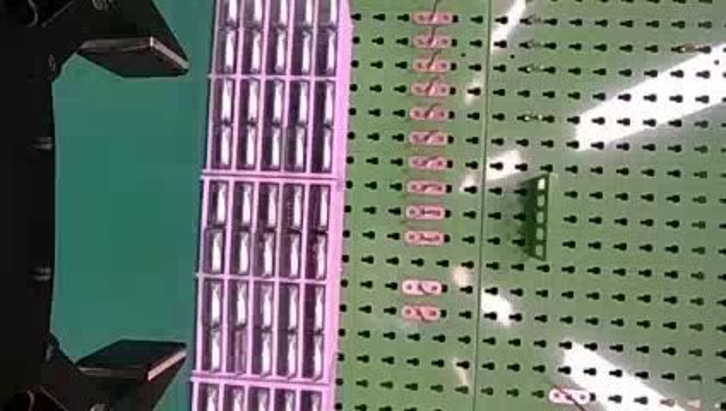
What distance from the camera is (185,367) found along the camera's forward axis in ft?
1.906

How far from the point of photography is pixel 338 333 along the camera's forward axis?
735 mm

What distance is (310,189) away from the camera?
59.6 centimetres

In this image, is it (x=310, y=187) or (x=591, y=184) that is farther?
(x=591, y=184)

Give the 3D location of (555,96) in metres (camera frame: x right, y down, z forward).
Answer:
(0.382, -0.225, 0.736)

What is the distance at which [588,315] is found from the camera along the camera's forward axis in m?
0.717

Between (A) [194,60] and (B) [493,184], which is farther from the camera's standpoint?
(B) [493,184]

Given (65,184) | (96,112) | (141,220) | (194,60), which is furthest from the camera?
(194,60)

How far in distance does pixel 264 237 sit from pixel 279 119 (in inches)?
7.70

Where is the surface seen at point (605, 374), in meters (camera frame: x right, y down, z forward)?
(0.468, 0.322, 0.712)

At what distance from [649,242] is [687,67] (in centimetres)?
35.6

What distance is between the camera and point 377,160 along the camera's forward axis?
756 mm

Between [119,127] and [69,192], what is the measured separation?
0.099 metres

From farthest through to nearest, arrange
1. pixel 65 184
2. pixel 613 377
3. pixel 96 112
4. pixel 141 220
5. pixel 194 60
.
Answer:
pixel 613 377 > pixel 194 60 > pixel 141 220 > pixel 96 112 > pixel 65 184

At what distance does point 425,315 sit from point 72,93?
0.642 meters

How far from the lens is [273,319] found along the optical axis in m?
0.590

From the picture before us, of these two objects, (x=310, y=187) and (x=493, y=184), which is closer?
(x=310, y=187)

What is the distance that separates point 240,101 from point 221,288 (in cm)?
30.9

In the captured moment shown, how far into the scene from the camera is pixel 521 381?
71.9 centimetres

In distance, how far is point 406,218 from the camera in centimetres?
74.0

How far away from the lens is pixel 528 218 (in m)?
0.722

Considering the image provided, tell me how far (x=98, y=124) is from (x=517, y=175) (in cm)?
68.1

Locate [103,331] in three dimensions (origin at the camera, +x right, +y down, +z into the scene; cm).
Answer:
(-28.8, 13.5, 40.3)
